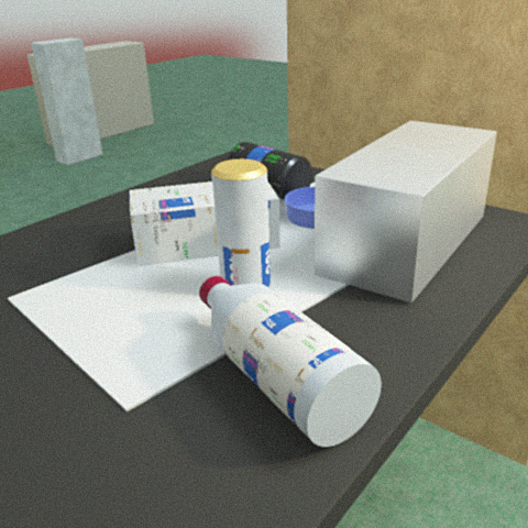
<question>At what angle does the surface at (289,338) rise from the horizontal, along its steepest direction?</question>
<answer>approximately 18°</answer>
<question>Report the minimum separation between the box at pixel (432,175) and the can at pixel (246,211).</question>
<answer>approximately 0.05m</answer>
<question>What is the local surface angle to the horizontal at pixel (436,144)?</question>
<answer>approximately 0°</answer>
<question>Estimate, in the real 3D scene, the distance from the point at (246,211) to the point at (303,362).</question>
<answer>approximately 0.19m</answer>
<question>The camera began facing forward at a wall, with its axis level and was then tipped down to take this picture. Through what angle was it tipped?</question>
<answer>approximately 28°</answer>
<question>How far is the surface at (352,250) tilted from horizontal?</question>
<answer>approximately 90°</answer>
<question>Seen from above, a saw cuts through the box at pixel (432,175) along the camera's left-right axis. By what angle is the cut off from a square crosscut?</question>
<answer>approximately 36°</answer>
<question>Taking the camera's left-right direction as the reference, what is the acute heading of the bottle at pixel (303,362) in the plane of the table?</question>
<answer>approximately 57°</answer>
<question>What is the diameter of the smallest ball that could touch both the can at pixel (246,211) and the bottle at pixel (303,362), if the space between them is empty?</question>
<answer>approximately 0.03m</answer>
